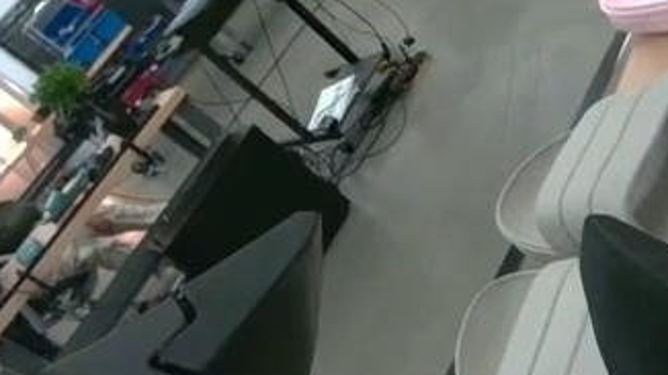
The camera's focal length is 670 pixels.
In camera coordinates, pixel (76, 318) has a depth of 290 cm.
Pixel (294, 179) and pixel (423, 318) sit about 84 cm from each other.
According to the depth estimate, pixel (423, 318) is 213 cm from the camera.
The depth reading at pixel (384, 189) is 279 cm.
